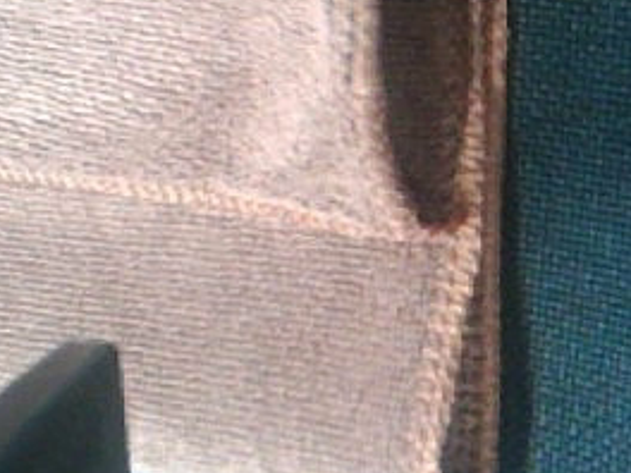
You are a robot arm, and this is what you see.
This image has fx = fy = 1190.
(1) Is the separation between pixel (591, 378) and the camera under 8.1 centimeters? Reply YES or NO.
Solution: NO
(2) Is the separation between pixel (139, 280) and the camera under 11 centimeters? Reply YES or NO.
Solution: NO
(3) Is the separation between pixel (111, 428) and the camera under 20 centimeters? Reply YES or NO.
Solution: YES
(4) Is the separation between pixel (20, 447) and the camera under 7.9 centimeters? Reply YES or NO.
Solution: NO
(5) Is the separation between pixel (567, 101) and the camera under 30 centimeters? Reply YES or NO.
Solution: YES
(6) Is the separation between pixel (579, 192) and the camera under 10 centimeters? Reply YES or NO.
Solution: NO
